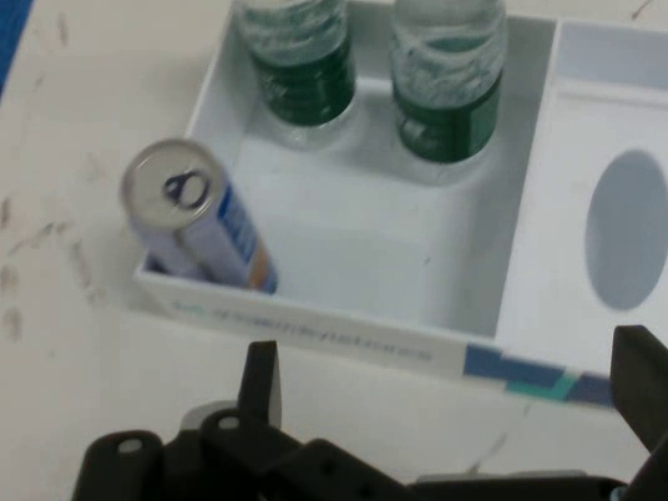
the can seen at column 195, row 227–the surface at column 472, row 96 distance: 16.0 centimeters
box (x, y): column 489, row 283
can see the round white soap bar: false
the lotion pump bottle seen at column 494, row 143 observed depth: no lotion pump bottle in this image
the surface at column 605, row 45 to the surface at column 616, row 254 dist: 13.5 centimeters
